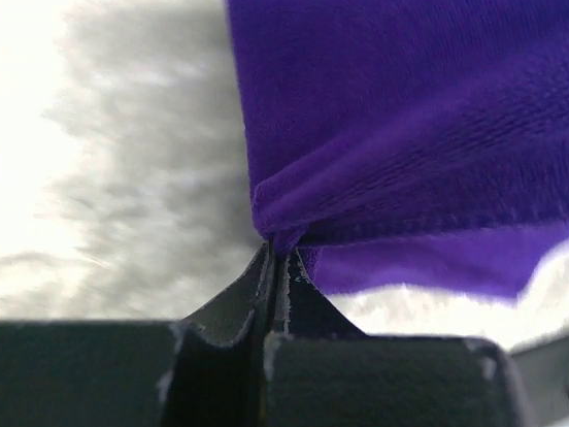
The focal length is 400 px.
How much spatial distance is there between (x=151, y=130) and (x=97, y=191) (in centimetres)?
3.1

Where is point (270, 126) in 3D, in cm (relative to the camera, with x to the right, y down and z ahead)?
(-0.5, -3.4, 15.7)

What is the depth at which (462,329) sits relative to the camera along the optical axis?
10.95 inches

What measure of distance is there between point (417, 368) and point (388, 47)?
14.6 cm

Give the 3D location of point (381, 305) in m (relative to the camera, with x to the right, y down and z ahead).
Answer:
(0.057, 0.054, 0.237)

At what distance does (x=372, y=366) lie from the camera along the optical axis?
0.03 m

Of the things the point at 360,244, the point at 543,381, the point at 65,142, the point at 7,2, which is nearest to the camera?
the point at 7,2

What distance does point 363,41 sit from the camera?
152 millimetres

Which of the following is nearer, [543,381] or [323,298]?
[323,298]

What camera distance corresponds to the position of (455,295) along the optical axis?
0.26m

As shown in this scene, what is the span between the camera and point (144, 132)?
14.9 centimetres

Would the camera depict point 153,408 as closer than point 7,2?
Yes

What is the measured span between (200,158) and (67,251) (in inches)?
2.46

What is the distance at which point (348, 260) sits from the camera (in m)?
0.20

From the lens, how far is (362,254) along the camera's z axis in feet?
0.67

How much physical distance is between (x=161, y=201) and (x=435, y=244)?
14.8 centimetres

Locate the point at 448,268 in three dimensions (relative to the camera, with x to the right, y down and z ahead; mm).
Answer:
(96, 32, 234)

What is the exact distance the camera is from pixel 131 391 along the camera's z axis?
0.03 m

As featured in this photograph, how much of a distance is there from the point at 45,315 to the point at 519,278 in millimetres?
269

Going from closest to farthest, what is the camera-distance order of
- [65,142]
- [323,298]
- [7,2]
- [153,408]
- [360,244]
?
1. [153,408]
2. [323,298]
3. [7,2]
4. [65,142]
5. [360,244]

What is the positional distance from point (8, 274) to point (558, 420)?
506mm

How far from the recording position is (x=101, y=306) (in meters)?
0.17

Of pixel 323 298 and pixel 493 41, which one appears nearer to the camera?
pixel 323 298
